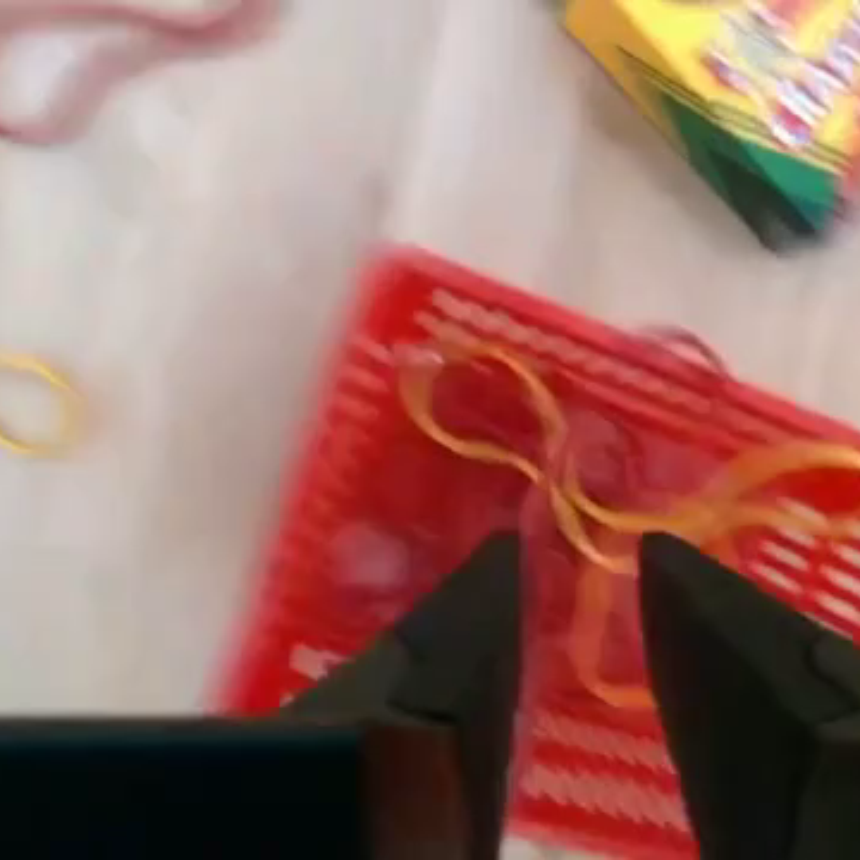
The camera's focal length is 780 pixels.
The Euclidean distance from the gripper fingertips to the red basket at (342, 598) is 0.119 m.
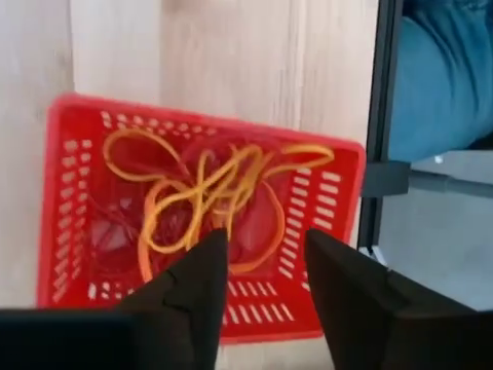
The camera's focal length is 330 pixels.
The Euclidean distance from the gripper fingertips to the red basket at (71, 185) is 0.099 m.
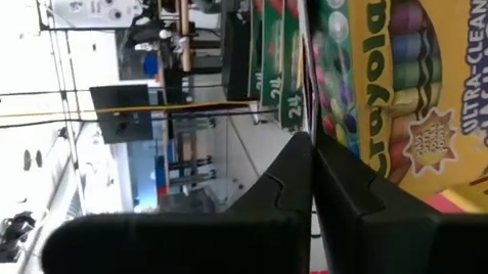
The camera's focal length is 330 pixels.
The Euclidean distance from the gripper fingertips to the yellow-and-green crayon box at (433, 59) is 0.052 m.
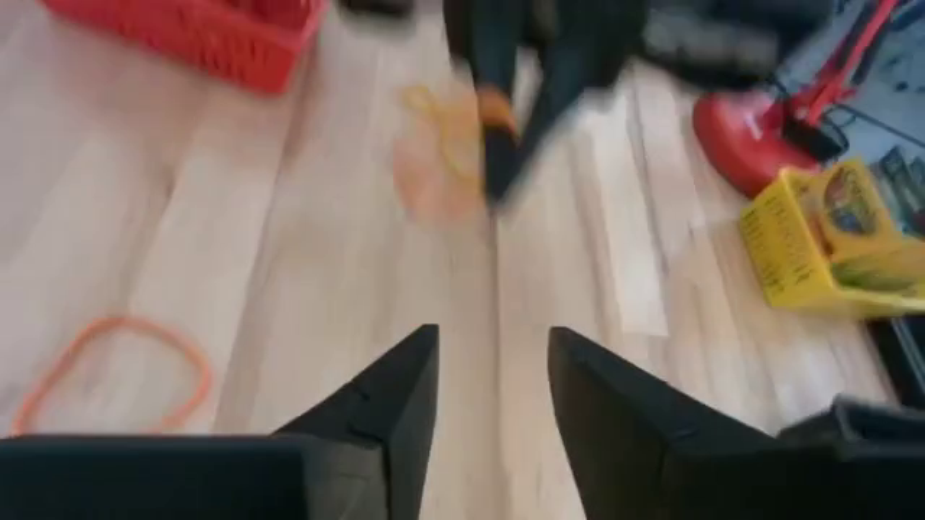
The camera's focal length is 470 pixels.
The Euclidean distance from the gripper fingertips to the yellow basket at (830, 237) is 0.368 m.
